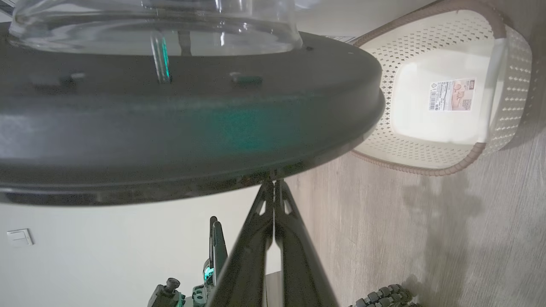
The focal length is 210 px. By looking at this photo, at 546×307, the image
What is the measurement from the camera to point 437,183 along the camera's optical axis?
0.467 metres

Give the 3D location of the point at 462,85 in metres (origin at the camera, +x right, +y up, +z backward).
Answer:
(0.367, 0.170, -0.393)

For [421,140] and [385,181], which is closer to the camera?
[421,140]

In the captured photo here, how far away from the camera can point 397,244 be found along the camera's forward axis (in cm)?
58.8

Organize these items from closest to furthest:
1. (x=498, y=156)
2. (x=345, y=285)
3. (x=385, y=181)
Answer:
(x=498, y=156)
(x=385, y=181)
(x=345, y=285)

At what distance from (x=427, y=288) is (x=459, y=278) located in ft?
0.323

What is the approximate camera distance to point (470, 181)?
403mm

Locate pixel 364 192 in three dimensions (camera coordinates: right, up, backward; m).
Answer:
(0.302, -0.070, -0.701)

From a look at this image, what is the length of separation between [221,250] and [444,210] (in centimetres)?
48.2

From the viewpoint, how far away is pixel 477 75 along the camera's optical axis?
36.7 cm

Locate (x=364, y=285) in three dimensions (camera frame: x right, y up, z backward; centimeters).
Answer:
(32.6, -41.1, -75.0)

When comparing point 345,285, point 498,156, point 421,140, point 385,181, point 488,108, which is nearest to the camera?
point 488,108

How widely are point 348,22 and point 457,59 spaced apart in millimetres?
233

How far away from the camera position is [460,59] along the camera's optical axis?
0.386m

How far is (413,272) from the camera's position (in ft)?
1.783

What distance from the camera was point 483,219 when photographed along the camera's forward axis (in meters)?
0.387

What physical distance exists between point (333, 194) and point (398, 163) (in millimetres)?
505

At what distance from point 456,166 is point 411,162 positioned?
103 millimetres

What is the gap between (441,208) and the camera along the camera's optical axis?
1.517 ft

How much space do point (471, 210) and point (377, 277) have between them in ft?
1.279

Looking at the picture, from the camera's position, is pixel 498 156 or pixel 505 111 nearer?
pixel 505 111

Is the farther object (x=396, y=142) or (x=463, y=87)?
(x=396, y=142)

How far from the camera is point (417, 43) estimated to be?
1.304 ft
